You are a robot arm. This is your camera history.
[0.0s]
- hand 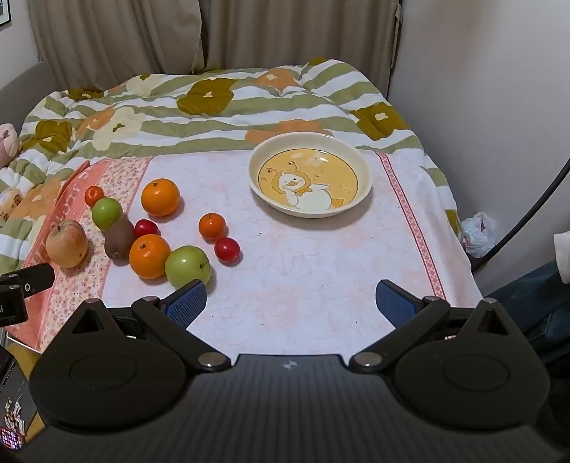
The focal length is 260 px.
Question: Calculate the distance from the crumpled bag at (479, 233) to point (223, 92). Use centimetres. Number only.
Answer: 108.7

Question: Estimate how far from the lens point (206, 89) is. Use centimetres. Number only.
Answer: 101.3

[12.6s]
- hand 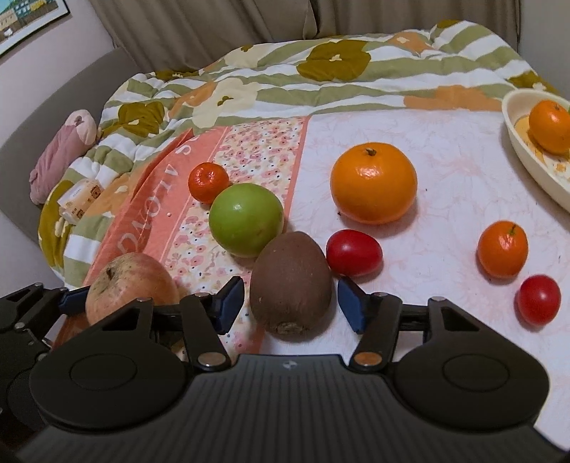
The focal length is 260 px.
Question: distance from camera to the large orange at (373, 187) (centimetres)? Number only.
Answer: 16.1

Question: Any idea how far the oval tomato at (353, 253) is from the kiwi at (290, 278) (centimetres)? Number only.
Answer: 4.1

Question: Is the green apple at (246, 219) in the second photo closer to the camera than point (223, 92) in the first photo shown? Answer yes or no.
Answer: yes

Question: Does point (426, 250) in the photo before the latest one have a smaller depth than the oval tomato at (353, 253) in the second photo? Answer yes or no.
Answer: no

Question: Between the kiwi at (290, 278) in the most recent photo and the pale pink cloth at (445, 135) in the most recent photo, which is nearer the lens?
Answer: kiwi

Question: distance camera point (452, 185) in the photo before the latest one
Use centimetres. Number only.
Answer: 95.0

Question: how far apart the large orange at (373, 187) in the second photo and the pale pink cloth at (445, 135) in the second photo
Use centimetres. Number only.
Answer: 13.7

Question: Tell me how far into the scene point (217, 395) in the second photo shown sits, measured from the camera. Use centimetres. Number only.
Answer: 4.5

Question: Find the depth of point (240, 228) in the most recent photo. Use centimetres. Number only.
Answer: 17.3

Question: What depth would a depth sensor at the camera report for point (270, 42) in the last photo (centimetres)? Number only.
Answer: 106.6

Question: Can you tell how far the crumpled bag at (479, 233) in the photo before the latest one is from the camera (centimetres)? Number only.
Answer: 71.1

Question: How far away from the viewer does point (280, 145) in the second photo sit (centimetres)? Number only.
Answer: 28.0

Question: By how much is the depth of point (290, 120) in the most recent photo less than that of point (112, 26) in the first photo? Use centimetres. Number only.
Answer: 60.6

